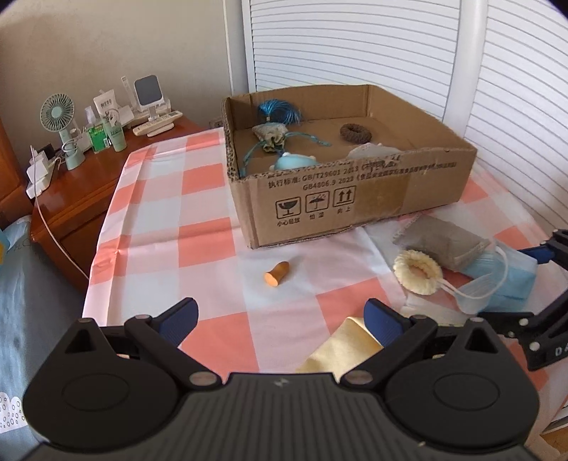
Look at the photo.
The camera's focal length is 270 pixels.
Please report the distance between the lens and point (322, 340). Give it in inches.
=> That's 7.1 in.
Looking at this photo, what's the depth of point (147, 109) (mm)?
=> Its depth is about 589 mm.
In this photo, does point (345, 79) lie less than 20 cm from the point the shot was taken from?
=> No.
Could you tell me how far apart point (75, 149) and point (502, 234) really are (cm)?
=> 87.8 cm
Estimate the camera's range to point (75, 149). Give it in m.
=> About 0.509 m.
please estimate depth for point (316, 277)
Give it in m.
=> It's roughly 0.219 m from the lens.
